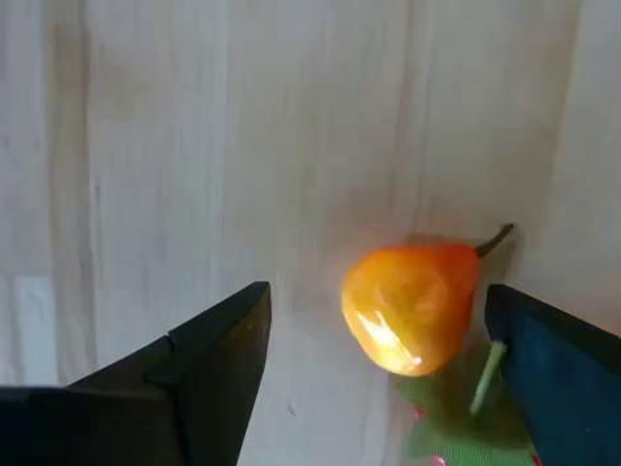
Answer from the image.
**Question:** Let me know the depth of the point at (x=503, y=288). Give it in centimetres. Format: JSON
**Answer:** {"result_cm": 9.7}

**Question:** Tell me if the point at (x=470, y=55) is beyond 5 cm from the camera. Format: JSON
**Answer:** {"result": true}

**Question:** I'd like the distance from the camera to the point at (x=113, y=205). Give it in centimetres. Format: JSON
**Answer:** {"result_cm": 11.2}

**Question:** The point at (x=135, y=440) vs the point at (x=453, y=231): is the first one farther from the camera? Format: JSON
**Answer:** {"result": false}

